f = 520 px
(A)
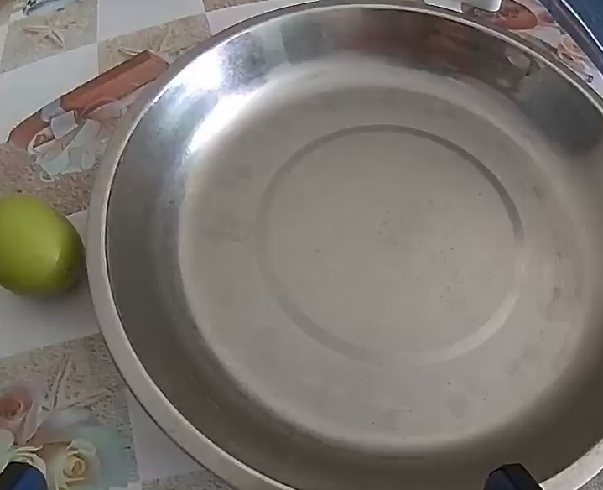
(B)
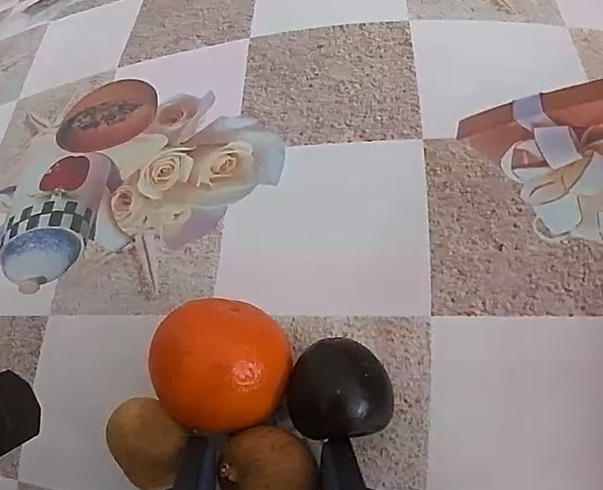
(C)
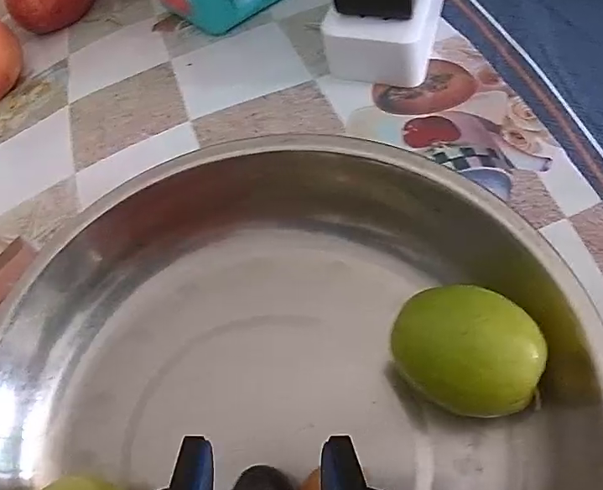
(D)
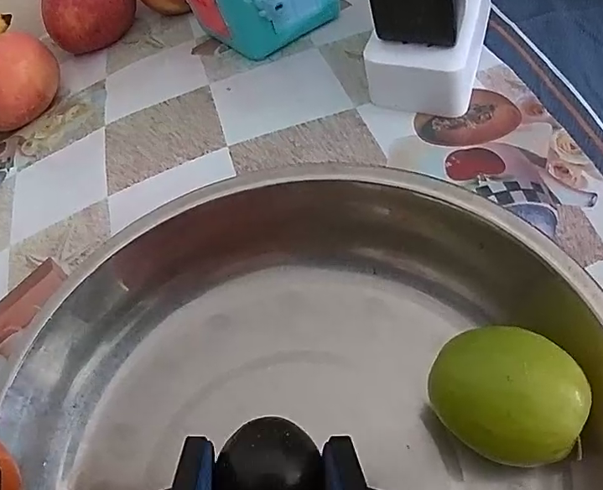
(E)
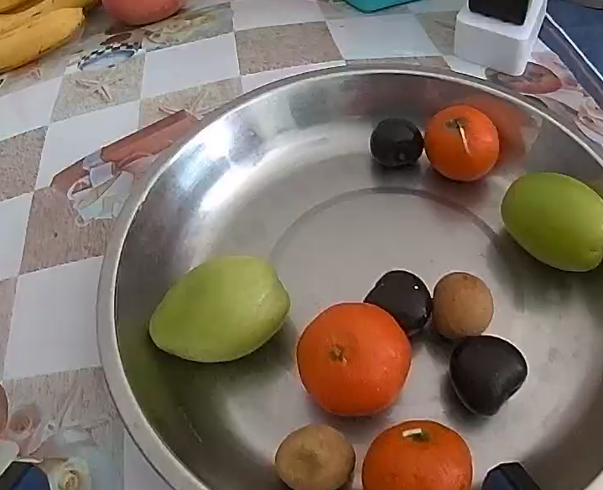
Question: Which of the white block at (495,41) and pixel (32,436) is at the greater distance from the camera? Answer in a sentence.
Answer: Seen from the camera, of the white block at (495,41) and pixel (32,436) the further one is the white block at (495,41).

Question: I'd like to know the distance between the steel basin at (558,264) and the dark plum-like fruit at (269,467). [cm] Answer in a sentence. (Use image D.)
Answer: The distance separating the steel basin at (558,264) and the dark plum-like fruit at (269,467) is roughly 10.5 cm.

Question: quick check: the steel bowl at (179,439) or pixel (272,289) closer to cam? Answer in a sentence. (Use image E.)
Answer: Of the steel bowl at (179,439) and pixel (272,289), the one in front from the camera's view is the steel bowl at (179,439).

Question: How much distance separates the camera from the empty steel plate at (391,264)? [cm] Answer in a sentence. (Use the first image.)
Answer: The camera is separated from the empty steel plate at (391,264) by 20.2 cm.

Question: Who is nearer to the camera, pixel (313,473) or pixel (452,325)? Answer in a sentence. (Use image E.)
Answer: Comparing pixel (313,473) with pixel (452,325), the nearer to the camera is pixel (313,473).

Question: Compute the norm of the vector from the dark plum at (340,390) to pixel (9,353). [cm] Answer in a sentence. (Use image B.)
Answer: Between the dark plum at (340,390) and pixel (9,353), the distance is 13.0 cm.

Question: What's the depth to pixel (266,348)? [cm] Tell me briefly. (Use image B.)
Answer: Pixel (266,348) lies at roughly 11.9 cm from the camera.

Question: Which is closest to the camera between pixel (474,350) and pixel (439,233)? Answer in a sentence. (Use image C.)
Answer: Between pixel (474,350) and pixel (439,233), the one that comes first in depth is pixel (474,350).

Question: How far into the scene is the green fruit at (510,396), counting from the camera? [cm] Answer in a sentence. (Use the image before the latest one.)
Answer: The z-distance from the camera to the green fruit at (510,396) is 12.6 cm.

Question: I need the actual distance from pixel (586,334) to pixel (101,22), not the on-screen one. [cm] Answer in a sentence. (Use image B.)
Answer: The direct distance between pixel (586,334) and pixel (101,22) works out to 26.5 cm.

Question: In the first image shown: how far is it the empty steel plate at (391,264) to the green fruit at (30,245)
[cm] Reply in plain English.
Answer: Straight-line distance, the empty steel plate at (391,264) to the green fruit at (30,245): 13.9 cm.

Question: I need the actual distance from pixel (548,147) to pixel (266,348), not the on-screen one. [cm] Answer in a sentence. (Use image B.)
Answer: The segment joining pixel (548,147) and pixel (266,348) has a length of 11.2 cm.

